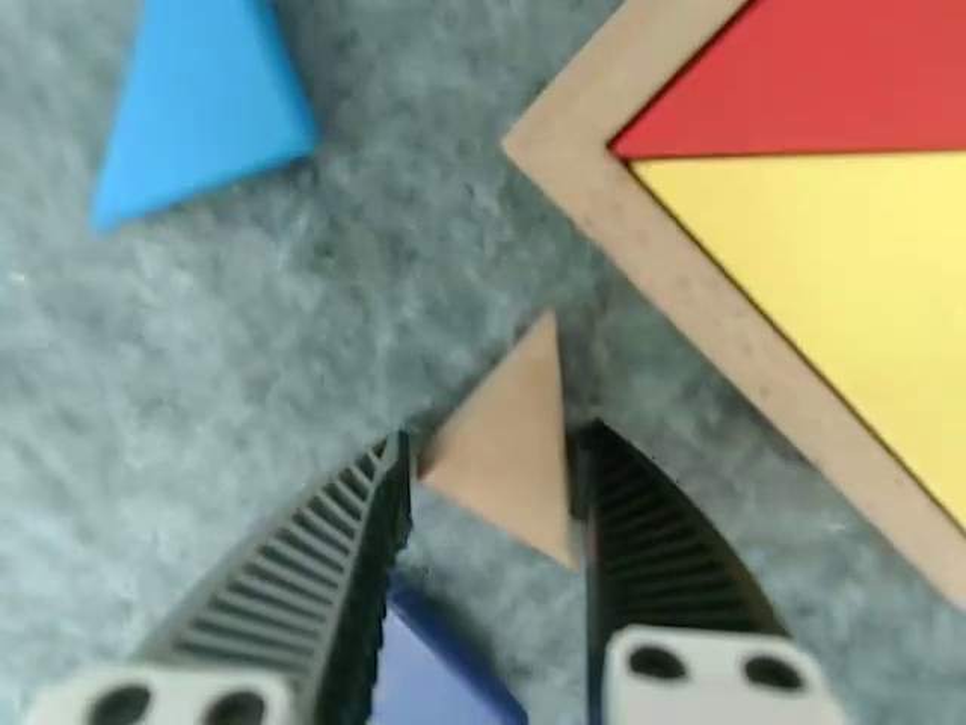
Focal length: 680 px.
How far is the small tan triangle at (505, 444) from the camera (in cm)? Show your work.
Real size ≈ 2.4 cm
Edges: (427, 452), (565, 439)
Apparent size = √((565 - 427)² + (452 - 439)²) = 139 px
Distance from the camera = focal length × real size / apparent size = 680 × 2.4 / 139 = 11.7 cm
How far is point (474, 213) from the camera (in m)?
0.10
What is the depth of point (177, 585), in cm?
13.3
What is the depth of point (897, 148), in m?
0.09
